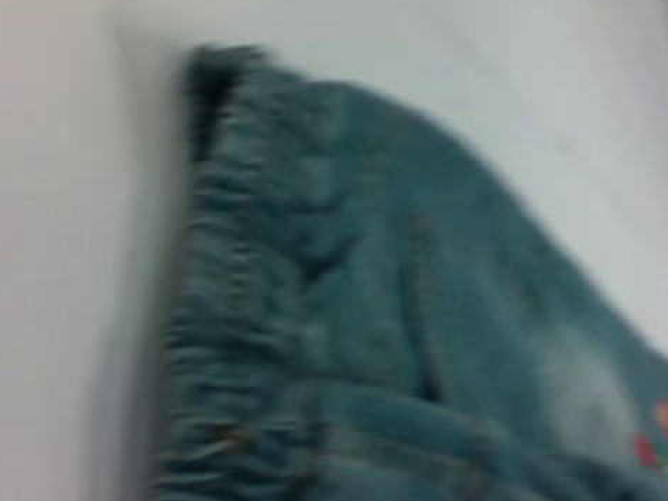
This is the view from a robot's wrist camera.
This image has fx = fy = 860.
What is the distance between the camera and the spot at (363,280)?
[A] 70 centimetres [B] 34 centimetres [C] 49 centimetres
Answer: [B] 34 centimetres
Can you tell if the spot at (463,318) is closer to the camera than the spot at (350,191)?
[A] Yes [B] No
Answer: [B] No
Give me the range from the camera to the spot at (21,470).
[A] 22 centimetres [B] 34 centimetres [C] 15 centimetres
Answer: [A] 22 centimetres
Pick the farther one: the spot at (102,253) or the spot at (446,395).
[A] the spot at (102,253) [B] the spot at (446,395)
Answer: [B] the spot at (446,395)
